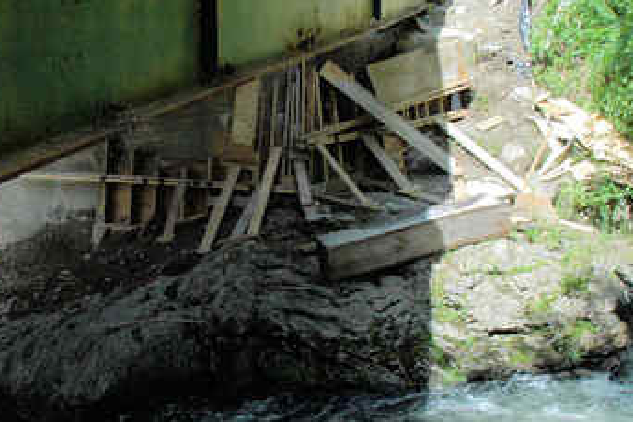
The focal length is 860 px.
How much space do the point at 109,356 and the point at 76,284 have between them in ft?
7.50

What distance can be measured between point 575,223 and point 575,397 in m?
3.13

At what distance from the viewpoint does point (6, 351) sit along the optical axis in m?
8.61

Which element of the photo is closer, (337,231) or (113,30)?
(113,30)

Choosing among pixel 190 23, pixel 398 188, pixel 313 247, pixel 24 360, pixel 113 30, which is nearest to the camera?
pixel 113 30

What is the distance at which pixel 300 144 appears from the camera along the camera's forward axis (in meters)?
11.6

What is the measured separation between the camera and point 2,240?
11.9m

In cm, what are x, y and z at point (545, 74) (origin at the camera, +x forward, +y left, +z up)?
(1412, -353, 210)

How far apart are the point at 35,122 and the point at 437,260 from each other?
662cm

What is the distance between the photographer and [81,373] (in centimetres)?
824

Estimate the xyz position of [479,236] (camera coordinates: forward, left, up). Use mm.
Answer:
(10190, -1851, -308)

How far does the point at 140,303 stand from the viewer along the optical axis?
9.14 m

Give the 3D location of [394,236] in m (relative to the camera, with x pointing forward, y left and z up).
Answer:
(9.70, -0.85, -0.29)

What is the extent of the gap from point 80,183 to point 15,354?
12.8 ft

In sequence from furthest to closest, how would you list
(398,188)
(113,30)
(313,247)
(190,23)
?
(398,188) → (313,247) → (190,23) → (113,30)

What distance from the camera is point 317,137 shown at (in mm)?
11874

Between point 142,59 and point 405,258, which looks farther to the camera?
point 405,258

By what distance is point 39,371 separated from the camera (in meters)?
8.29

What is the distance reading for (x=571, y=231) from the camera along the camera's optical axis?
10832mm

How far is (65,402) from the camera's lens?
26.5 ft

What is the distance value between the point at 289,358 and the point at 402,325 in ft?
4.05

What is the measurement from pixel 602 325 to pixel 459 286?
149 centimetres

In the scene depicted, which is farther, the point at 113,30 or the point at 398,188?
the point at 398,188
